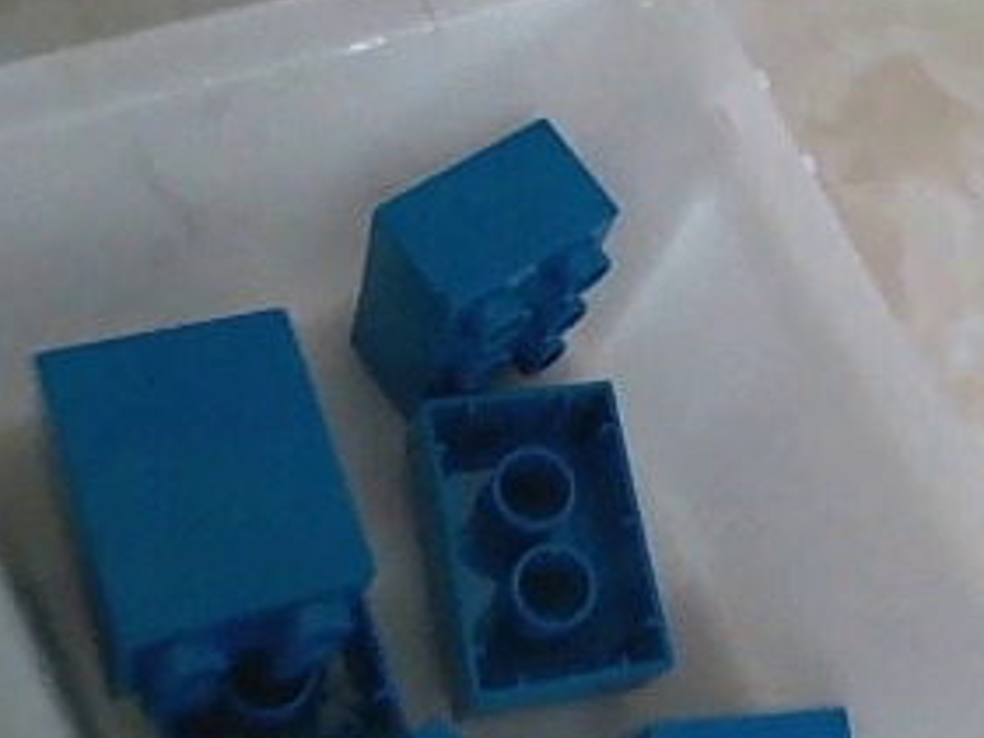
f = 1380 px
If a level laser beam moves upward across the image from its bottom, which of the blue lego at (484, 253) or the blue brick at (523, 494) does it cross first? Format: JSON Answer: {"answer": "the blue brick"}
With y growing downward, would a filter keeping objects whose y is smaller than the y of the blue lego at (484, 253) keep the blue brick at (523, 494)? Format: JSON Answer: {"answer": "no"}
